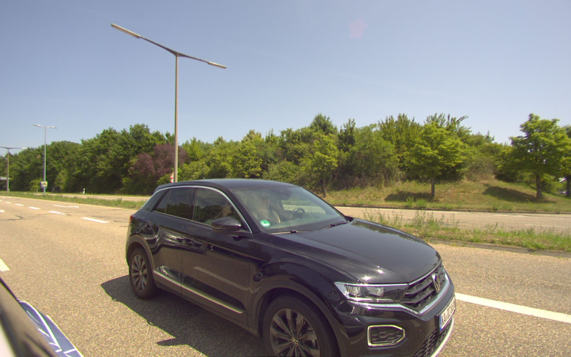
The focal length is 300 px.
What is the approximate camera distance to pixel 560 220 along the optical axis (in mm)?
11453

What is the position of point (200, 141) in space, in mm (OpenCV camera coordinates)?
(-15827, -6869, 58132)

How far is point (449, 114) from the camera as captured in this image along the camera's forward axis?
3504 cm

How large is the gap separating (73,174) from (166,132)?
116ft

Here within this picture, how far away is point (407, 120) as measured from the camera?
104 ft

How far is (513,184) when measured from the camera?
97.0ft

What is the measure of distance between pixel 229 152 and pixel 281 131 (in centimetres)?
757

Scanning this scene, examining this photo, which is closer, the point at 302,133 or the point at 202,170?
the point at 302,133

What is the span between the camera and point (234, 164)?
3456cm

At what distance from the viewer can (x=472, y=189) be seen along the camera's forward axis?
86.7 ft

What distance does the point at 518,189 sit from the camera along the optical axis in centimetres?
2782

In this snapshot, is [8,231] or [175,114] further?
[175,114]

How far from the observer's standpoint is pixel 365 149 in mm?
29867

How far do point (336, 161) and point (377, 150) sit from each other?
195 inches

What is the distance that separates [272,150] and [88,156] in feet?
146

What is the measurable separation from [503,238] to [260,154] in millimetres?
28951

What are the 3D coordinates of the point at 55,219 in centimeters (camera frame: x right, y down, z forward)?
(-1030, 186, 1353)

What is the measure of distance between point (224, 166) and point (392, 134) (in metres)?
19.9

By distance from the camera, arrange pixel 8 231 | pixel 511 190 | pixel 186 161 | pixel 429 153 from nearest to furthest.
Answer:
pixel 8 231, pixel 429 153, pixel 511 190, pixel 186 161

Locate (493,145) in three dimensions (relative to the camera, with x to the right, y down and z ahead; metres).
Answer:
(22.97, -3.42, 32.14)

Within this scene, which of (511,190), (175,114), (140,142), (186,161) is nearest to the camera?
(175,114)

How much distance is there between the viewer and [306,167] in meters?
31.6

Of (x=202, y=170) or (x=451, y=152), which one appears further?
(x=202, y=170)
